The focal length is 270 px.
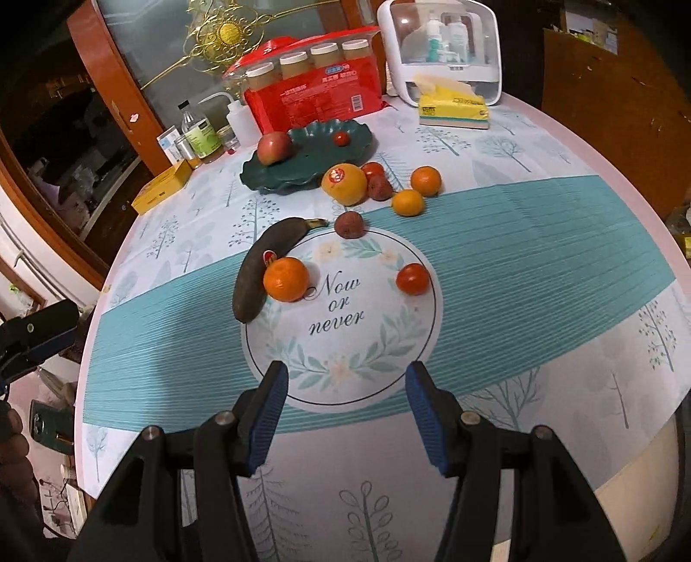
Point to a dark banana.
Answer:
(268, 264)

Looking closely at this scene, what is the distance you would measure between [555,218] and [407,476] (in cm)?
33.2

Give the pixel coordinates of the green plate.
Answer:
(302, 177)

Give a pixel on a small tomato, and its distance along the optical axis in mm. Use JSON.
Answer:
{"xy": [341, 138], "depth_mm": 404}

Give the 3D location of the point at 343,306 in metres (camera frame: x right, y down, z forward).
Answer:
(-0.003, 0.009, 0.251)

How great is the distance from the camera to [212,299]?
300 mm

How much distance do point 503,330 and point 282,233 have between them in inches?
10.01

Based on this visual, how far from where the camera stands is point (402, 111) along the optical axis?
0.478 metres

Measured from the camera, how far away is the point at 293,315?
0.849 ft

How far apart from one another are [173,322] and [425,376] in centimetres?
32.8

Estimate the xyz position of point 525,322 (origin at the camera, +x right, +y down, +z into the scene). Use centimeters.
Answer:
(16.1, 2.2, 19.8)

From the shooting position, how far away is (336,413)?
0.200 metres

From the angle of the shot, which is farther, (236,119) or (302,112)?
(236,119)

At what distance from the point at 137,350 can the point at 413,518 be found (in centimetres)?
39.5

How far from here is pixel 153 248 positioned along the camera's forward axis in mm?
421

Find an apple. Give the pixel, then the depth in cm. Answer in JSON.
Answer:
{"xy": [275, 147], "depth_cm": 39.0}

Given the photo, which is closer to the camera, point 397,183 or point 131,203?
point 397,183

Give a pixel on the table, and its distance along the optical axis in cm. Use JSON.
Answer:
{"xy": [562, 242], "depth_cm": 22.6}

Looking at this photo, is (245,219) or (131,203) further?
(131,203)

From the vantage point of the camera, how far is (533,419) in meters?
0.155

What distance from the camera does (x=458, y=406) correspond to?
0.275 feet

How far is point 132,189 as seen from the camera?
1232 millimetres
